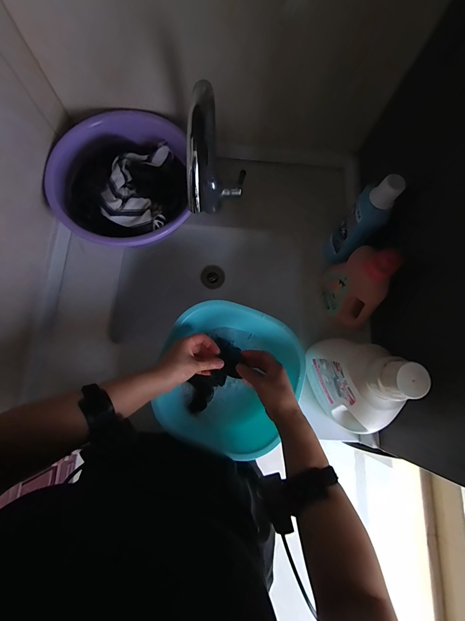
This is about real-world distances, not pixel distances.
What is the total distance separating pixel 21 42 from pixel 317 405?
937mm

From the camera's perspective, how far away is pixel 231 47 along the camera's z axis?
0.623 meters

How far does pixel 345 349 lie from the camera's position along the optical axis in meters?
0.482

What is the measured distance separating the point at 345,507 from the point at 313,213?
68.7 centimetres

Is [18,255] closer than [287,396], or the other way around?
[287,396]

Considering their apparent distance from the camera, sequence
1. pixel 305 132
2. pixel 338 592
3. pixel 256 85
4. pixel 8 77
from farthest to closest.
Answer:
pixel 305 132, pixel 256 85, pixel 8 77, pixel 338 592

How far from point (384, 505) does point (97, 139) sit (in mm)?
1923

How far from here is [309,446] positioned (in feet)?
1.327

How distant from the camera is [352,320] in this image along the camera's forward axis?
1.939 ft

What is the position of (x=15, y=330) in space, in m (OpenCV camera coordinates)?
(-0.425, 0.039, 0.557)

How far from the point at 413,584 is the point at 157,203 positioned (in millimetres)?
1881

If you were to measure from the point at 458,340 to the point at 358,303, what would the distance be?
176mm

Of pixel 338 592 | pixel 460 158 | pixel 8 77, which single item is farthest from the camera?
pixel 8 77

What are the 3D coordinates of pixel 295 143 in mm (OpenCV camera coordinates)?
(172, -456, 774)

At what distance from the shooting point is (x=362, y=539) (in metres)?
0.333

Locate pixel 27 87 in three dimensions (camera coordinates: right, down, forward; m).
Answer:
(-0.403, -0.439, 0.559)

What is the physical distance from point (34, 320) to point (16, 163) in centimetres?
30.0

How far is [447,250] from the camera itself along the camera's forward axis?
426mm

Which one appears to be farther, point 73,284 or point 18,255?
point 73,284

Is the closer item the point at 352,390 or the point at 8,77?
the point at 352,390

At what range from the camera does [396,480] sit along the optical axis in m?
1.439

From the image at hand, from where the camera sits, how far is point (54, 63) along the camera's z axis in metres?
0.587

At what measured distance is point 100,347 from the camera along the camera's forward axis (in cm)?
61.7
